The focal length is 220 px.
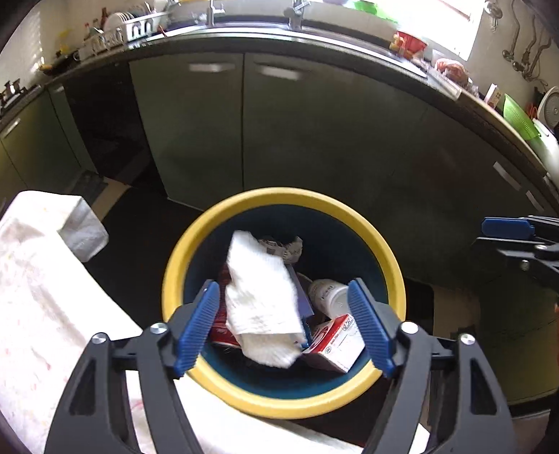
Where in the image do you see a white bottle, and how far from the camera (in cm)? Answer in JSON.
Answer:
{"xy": [327, 296], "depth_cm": 25.1}

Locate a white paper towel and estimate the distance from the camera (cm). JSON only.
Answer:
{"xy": [259, 297], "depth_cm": 20.0}

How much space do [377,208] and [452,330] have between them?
32.80 inches

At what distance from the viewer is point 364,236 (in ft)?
0.77

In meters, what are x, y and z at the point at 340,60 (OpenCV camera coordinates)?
(0.117, -0.321, 0.326)

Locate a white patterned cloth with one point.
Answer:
[37,297]

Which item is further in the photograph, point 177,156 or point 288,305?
point 177,156

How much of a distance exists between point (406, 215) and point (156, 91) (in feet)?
2.71

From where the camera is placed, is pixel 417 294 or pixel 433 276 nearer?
pixel 433 276

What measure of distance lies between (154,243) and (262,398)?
91.7 centimetres

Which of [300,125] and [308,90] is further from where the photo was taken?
[300,125]

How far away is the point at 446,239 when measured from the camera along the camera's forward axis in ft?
1.94

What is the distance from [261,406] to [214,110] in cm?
60.4

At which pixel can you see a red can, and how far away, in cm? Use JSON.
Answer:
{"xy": [220, 322], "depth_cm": 21.5}

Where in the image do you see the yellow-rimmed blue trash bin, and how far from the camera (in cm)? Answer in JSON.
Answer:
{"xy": [358, 221], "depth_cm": 23.6}

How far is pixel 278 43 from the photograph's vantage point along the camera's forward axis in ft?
1.08

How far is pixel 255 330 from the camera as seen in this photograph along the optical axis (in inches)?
7.24

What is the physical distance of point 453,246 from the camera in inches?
23.74

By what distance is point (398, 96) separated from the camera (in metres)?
0.34

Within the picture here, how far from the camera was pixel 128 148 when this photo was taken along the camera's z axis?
2.416 ft

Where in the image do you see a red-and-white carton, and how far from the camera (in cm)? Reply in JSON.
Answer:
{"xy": [337, 345], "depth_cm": 18.5}

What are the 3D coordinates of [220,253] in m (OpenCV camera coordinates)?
(-0.069, 0.030, 0.252)

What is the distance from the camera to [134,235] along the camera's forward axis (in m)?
0.88
